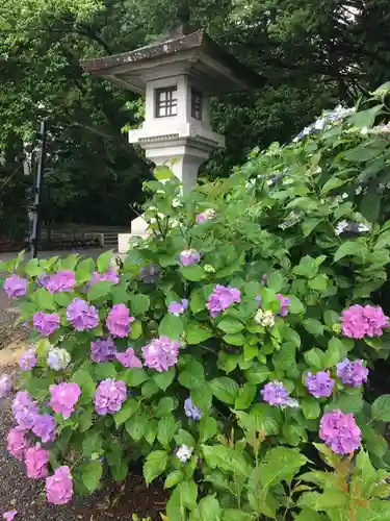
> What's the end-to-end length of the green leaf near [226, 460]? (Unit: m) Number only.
0.139
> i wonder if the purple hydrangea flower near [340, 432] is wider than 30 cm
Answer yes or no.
no
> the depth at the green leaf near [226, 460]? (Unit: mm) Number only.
1864
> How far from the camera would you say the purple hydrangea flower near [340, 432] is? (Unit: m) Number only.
1.967
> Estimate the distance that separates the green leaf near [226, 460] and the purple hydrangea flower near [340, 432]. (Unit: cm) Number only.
34.6
